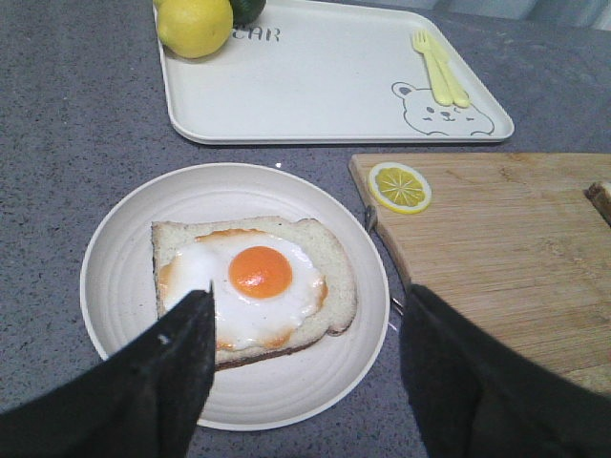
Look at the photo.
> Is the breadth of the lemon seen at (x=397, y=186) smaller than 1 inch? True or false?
false
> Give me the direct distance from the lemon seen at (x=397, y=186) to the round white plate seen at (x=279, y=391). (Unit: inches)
8.1 inches
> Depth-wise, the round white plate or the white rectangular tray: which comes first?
the round white plate
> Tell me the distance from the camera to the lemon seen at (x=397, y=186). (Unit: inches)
16.1 inches
